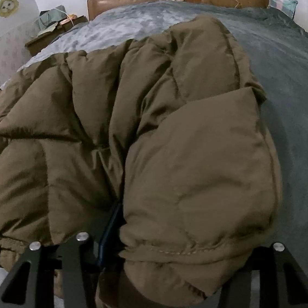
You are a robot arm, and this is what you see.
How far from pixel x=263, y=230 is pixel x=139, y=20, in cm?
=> 102.3 centimetres
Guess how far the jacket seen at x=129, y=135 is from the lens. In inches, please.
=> 5.2 inches
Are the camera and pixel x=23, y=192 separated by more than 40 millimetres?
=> yes
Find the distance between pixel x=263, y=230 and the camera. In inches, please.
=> 2.4 inches
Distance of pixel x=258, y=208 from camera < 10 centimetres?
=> yes
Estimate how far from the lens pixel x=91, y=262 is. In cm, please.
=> 6.4 centimetres
